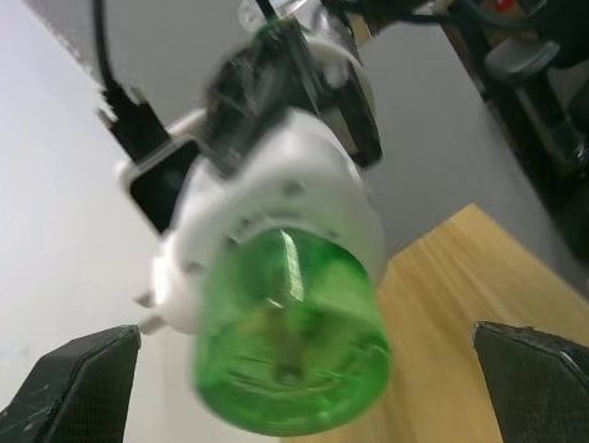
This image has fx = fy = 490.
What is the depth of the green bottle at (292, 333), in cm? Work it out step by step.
Actual size ~ 5.1 cm
Edges: (292, 229), (292, 434)
Size in the image = 434 - 229 = 205 px
Distance = focal length * actual size / size in the image = 490 * 5.1 / 205 = 12.2 cm
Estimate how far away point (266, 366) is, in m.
0.112
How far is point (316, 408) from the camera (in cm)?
11.8
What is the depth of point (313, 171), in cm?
12.7
